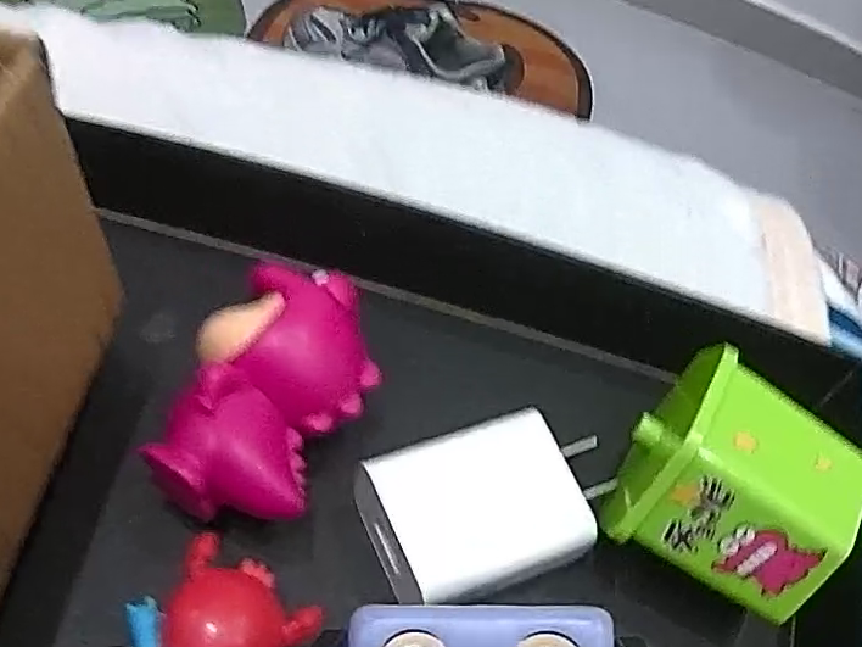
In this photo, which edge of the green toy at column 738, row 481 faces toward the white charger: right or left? left
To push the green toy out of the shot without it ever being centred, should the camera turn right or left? left
